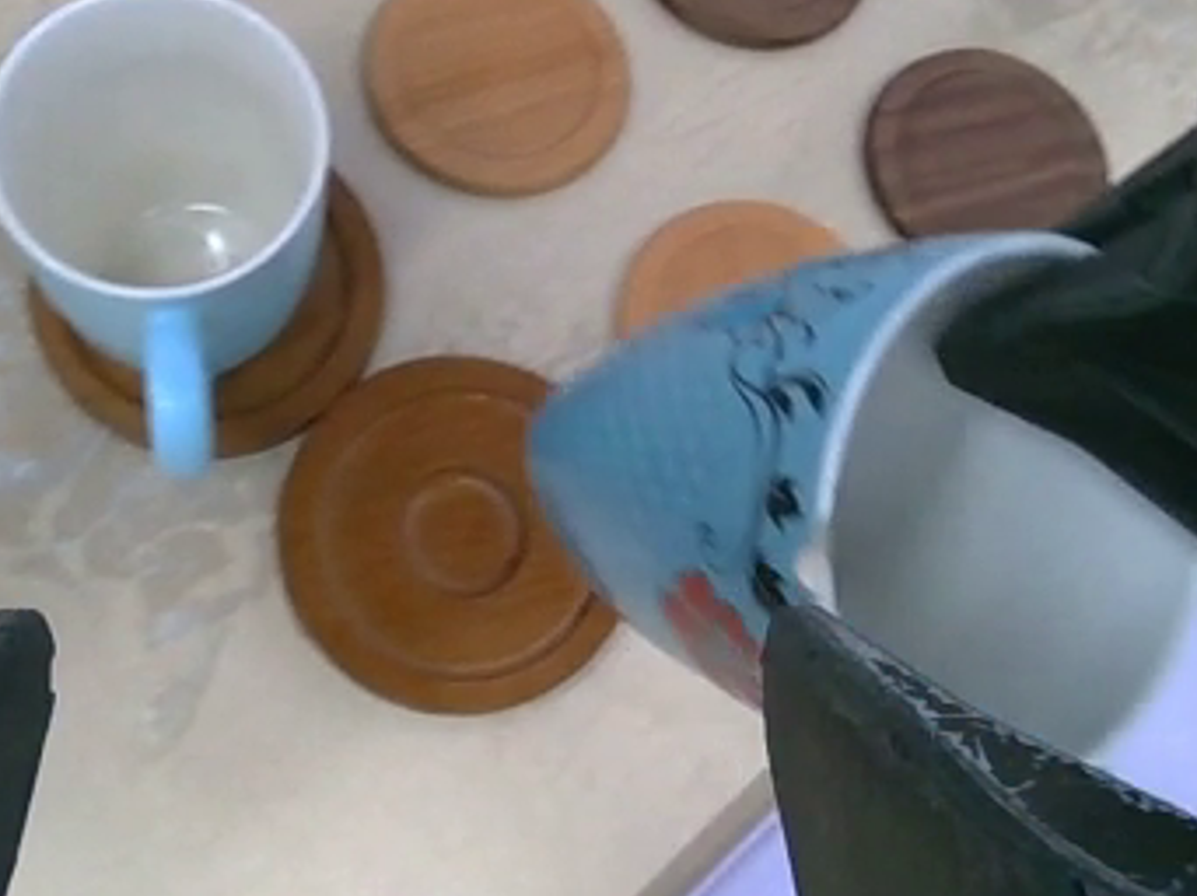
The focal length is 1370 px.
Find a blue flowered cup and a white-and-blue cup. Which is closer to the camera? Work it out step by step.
Blue flowered cup: pixel (778, 449), depth ≈ 18.6 cm
White-and-blue cup: pixel (155, 124), depth ≈ 38.3 cm
Depths: 18.6 < 38.3
Answer: blue flowered cup
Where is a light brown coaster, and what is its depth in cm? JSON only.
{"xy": [288, 386], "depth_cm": 41.7}
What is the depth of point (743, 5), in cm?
48.2
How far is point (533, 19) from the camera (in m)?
0.469
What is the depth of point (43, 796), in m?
0.384
